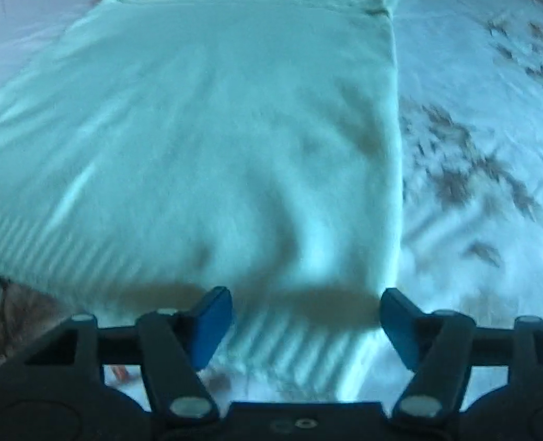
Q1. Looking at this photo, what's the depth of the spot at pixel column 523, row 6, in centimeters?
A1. Roughly 46.8 cm.

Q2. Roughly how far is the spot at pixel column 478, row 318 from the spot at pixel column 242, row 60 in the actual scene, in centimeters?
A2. Roughly 25.5 cm.

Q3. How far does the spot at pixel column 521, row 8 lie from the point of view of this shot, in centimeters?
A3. Roughly 45.6 cm.

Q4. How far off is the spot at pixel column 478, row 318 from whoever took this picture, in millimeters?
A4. Roughly 157 mm.

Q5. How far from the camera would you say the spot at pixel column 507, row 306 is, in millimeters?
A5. Roughly 160 mm.

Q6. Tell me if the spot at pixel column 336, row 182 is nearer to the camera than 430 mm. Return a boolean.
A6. True

